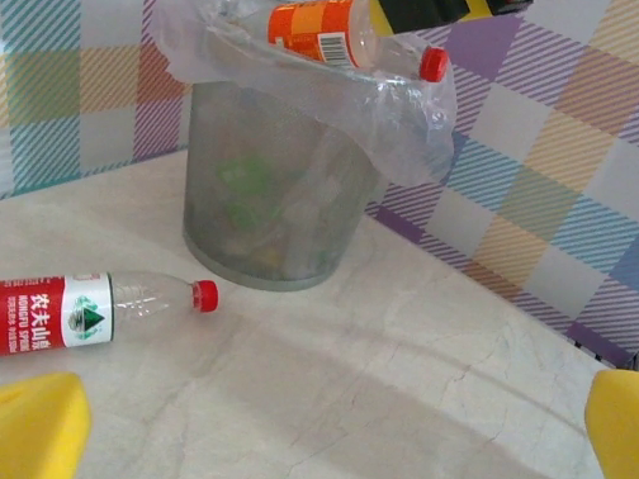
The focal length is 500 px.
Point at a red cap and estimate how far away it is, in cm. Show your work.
Location: (206, 292)
Edge pixels: (206, 280), (206, 312)
Span in pixels = 312 - 280 = 32 px
Physical span ≈ 3.1 cm
Depth = focal length × physical span / span in pixels = 500 × 3.1 / 32 = 48.4 cm
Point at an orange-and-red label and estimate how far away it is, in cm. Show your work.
Location: (309, 28)
Edge pixels: (309, 2), (312, 59)
Span in pixels = √((312 - 309)² + (59 - 2)²) = 57 px
Physical span ≈ 4.7 cm
Depth = focal length × physical span / span in pixels = 500 × 4.7 / 57 = 41.2 cm
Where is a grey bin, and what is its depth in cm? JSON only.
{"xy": [279, 186], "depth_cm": 50.7}
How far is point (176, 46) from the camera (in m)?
0.445
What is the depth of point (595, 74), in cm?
62.9
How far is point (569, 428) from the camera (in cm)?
53.8
